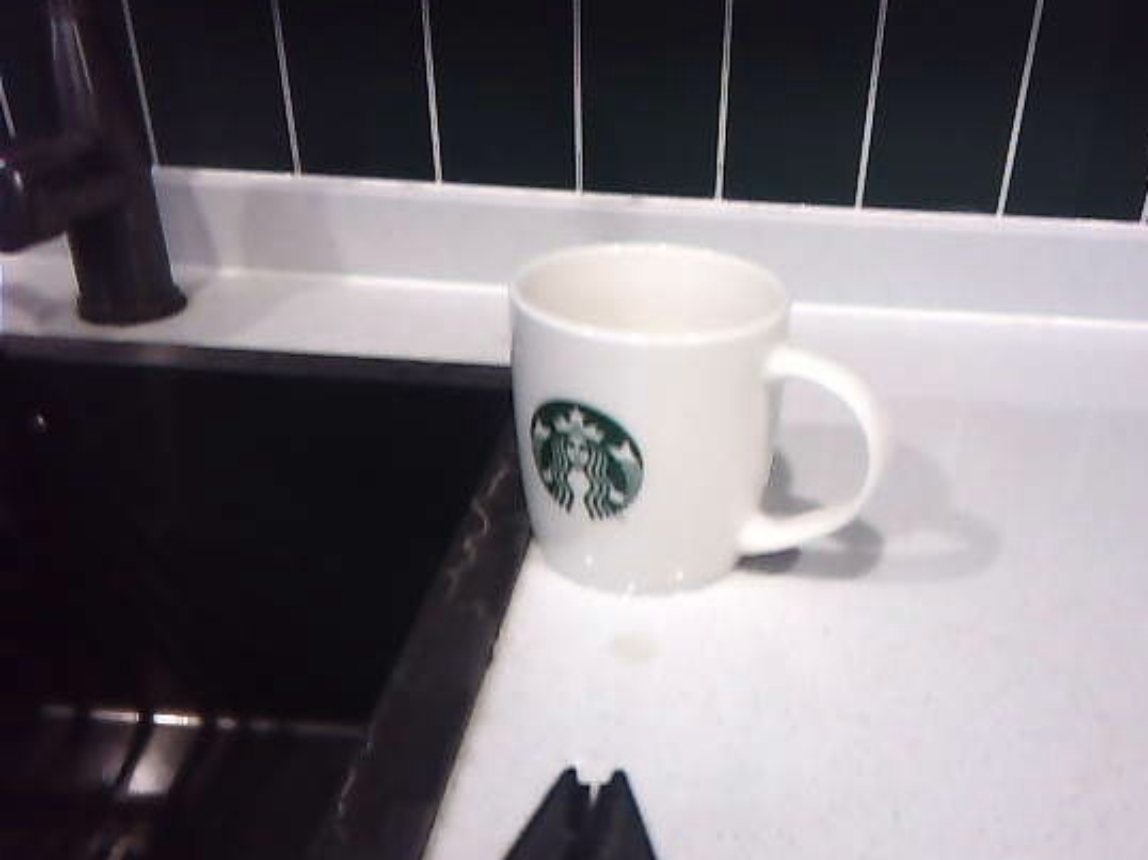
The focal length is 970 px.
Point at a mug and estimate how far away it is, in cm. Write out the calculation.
Position in the image: (654, 417)
Edge pixels: (518, 429), (870, 395)
Apparent size = √((870 − 518)² + (429 − 395)²) = 354 px
True size ≈ 10.7 cm
Depth = focal length × true size / apparent size = 970 × 10.7 / 354 = 29.3 cm
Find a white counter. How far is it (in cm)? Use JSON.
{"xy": [1027, 690], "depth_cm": 27.7}
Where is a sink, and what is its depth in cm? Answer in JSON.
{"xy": [216, 562], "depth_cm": 47.4}
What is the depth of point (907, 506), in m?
0.363
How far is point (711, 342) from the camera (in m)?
0.266
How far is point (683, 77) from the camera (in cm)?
50.8
